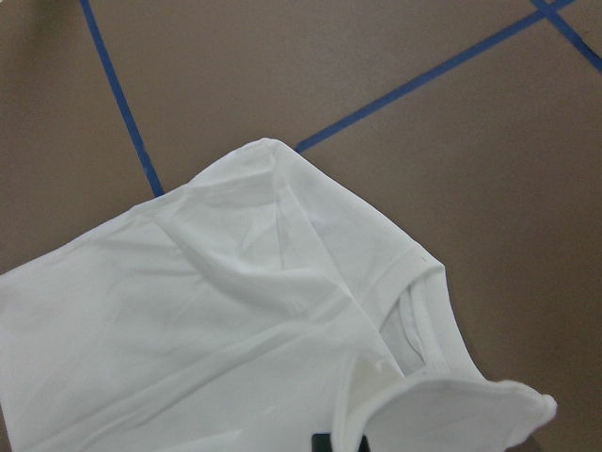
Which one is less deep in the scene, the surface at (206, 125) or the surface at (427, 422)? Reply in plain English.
Between the surface at (206, 125) and the surface at (427, 422), the lens is nearest to the surface at (427, 422).

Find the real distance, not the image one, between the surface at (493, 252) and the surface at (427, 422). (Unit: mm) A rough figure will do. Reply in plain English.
Between the surface at (493, 252) and the surface at (427, 422), the distance is 135 mm.

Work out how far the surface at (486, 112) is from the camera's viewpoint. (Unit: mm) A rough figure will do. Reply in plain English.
The surface at (486, 112) appears at a camera distance of 370 mm.

